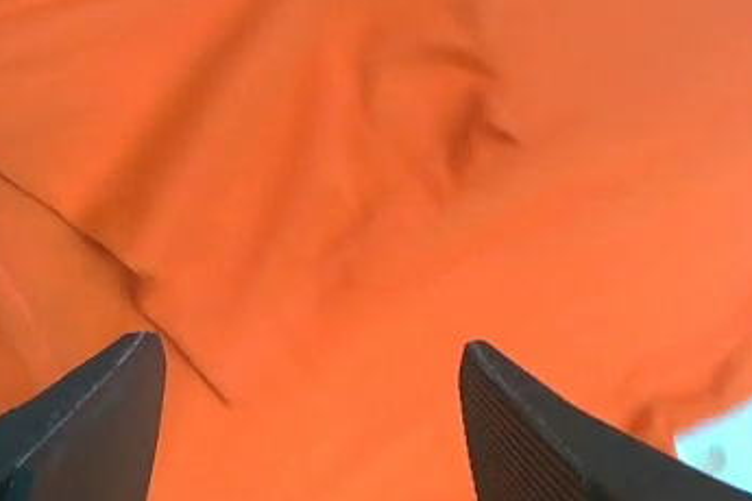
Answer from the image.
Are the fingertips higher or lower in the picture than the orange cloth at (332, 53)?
Lower.
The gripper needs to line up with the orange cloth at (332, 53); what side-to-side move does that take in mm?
Right: 7 mm.
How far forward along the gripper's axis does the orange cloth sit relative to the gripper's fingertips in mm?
156 mm.
